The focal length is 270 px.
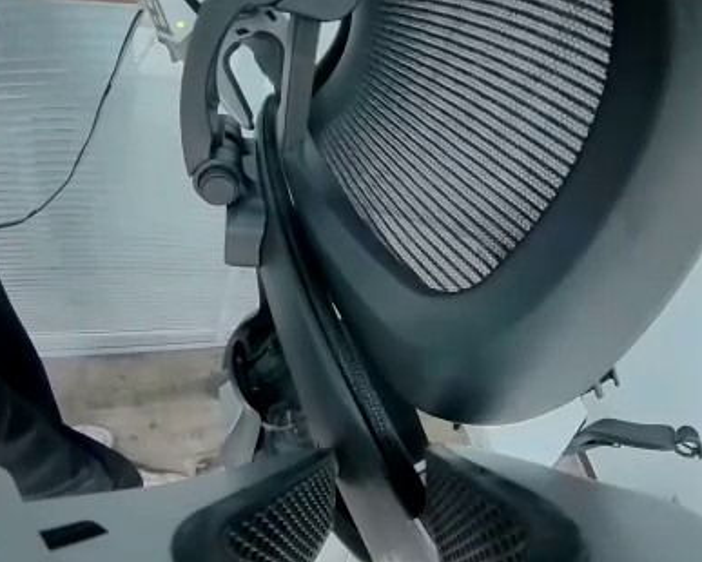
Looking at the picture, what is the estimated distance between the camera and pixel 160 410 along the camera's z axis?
2.825 ft

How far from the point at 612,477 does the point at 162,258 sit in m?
3.147

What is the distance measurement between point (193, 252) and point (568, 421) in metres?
1.319

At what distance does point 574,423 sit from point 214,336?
1.347 meters

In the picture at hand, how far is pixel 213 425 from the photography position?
91.2 cm

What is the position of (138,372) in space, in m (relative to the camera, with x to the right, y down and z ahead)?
(-0.836, 0.330, 0.909)

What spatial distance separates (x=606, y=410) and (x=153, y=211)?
264.0 centimetres

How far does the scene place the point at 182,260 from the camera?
34.48 inches

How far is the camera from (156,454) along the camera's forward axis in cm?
75.7

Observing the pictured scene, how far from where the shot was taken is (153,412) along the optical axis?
2.773 ft

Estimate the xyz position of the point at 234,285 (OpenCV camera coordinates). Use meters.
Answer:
(-0.423, 0.012, 0.979)

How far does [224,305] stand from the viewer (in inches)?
39.71

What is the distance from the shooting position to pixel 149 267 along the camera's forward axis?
851 mm

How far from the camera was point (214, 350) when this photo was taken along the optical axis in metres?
1.114

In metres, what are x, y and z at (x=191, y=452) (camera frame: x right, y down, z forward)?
(-0.591, 0.592, 0.814)

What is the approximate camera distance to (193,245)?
33.96 inches
